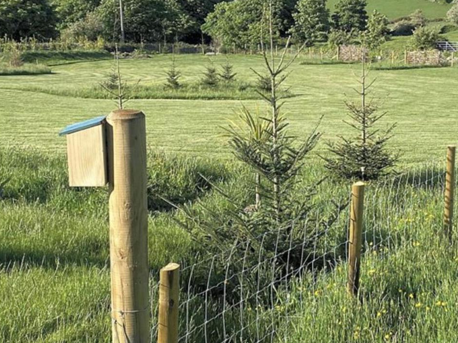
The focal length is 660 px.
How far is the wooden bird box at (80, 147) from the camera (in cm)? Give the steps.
Edge pixels: (82, 121), (84, 187)
Real size ≈ 23.7 cm
Apparent size = √((84 − 82)² + (187 − 121)²) = 66 px
Distance from the camera = focal length × real size ÷ apparent size = 660 × 23.7 ÷ 66 = 237.0 cm
